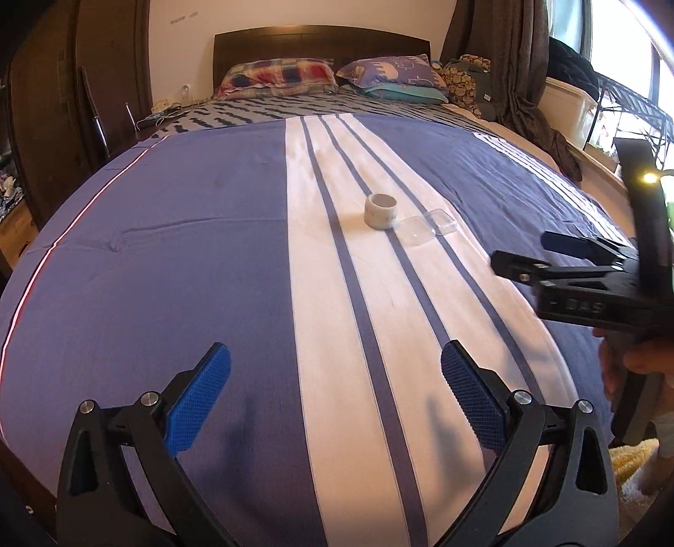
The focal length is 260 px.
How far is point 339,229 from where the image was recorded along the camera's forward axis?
0.25m

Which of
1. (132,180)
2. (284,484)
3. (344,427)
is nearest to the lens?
(284,484)

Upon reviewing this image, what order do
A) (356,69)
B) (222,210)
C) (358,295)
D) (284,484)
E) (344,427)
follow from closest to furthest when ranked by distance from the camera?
(284,484) → (344,427) → (358,295) → (222,210) → (356,69)

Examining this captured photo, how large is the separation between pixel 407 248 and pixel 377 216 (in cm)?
4.3

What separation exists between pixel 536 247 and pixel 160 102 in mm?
2152

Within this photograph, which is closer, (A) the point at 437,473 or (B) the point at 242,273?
(A) the point at 437,473

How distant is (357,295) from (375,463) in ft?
0.39

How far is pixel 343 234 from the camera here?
248 millimetres

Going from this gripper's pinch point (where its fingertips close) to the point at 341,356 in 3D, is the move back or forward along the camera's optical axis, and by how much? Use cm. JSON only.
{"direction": "forward", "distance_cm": 2.6}

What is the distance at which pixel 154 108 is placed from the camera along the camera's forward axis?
1218mm

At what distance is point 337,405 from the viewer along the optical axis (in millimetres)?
133

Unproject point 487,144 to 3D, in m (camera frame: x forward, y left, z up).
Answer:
(0.656, -0.476, 0.404)

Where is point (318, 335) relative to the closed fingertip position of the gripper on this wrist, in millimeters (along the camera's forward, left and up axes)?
(37, 12, -7)

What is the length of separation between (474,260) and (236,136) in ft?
1.86

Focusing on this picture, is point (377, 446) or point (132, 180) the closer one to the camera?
point (377, 446)

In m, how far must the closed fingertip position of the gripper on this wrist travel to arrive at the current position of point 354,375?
0.03

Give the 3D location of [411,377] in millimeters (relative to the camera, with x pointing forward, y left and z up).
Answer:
(146, -45, -65)

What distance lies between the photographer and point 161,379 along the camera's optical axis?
0.13m

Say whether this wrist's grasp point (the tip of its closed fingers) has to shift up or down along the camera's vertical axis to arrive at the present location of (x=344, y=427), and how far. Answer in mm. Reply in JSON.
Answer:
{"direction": "down", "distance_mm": 51}

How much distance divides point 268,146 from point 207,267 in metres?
0.35

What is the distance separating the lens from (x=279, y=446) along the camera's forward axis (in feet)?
0.37

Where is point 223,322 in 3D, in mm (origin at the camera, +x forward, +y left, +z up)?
(169, 81, -36)

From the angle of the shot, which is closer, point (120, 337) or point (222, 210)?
point (120, 337)

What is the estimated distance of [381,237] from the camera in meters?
0.25

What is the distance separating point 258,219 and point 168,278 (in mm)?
112

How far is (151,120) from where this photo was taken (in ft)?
3.50

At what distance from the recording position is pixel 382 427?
0.12m
